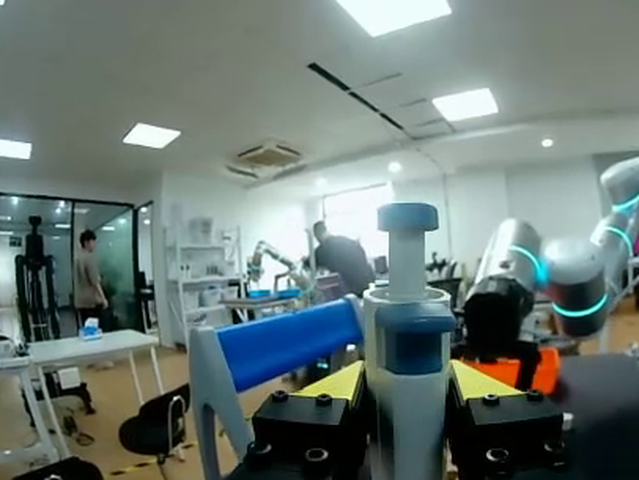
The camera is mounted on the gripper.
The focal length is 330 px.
Of pixel [561, 227] and the pipette at [408, 438], which sits deeper in the scene?
pixel [561, 227]
How far is pixel [373, 48] located from the pipette at [408, 438] in metres? Digits only.
2.64
What is the distance between the camera and pixel [189, 153] in metres? Digits only.
4.18
how far away is pixel [222, 7] from the camera in this shot
I need it in metres. Digits only.
1.70
